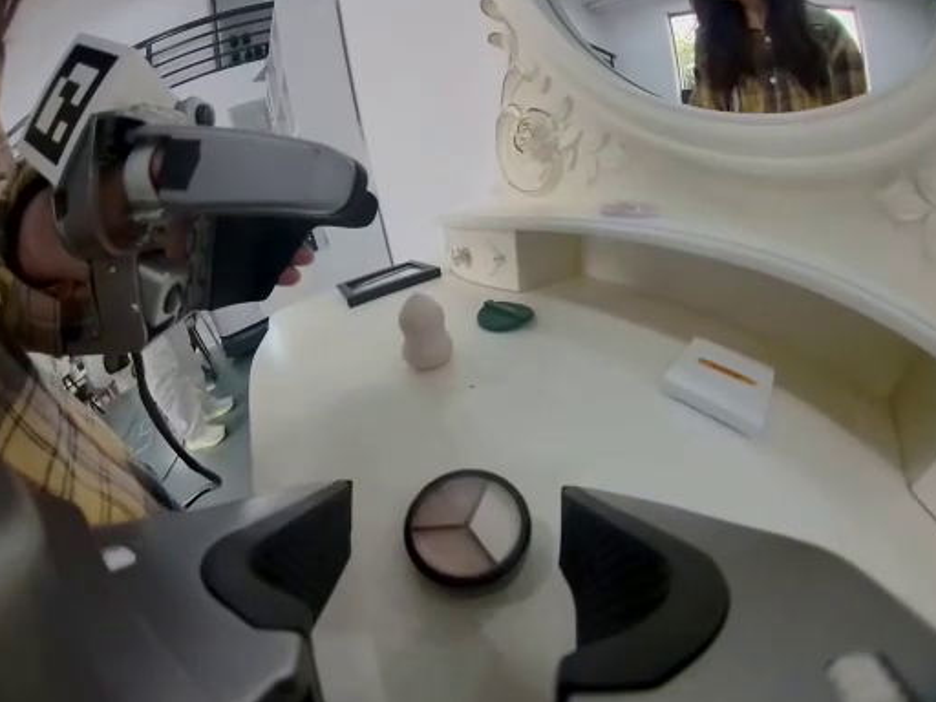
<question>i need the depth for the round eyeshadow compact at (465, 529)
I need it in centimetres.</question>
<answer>~9.7 cm</answer>
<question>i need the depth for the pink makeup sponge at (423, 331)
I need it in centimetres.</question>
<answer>~20.1 cm</answer>
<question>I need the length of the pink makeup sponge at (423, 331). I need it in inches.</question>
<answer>~2.4 in</answer>
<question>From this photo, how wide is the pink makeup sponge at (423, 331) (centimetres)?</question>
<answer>~3.5 cm</answer>
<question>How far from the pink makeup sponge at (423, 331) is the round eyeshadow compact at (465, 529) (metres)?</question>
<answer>~0.137 m</answer>
